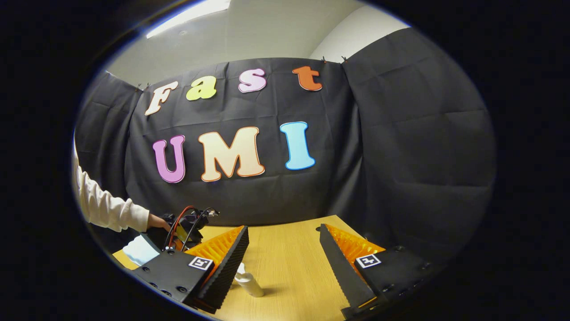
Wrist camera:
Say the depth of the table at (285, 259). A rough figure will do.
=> About 469 millimetres
